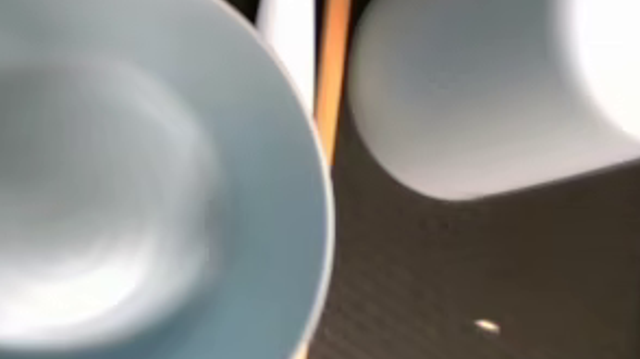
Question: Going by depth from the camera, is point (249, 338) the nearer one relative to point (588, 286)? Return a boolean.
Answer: True

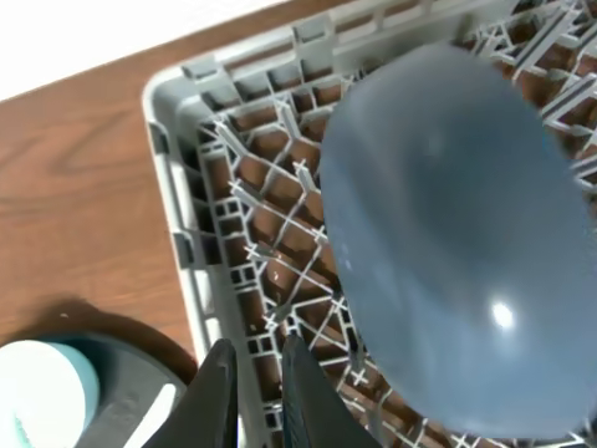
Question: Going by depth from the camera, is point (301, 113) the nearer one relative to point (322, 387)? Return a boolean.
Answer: False

